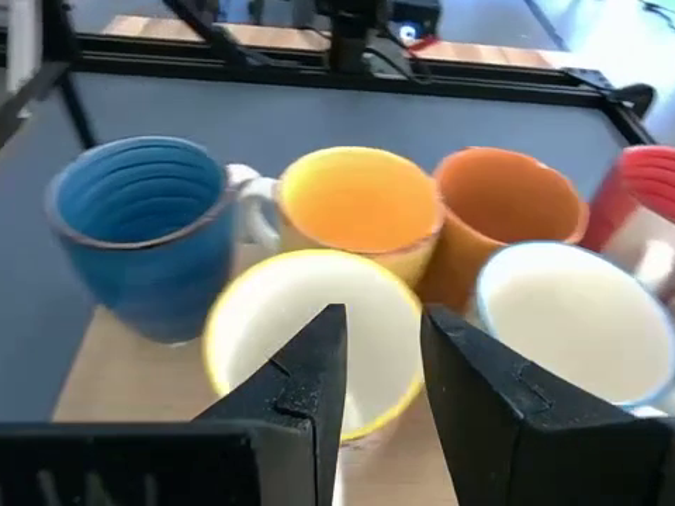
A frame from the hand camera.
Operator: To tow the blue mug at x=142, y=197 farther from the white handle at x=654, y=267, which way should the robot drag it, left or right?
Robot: Left
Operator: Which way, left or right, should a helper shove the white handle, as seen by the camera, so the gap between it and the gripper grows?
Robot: Right
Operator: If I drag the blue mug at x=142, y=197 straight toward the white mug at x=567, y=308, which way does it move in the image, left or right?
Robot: Right
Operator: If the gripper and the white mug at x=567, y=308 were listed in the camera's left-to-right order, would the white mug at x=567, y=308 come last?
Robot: Yes
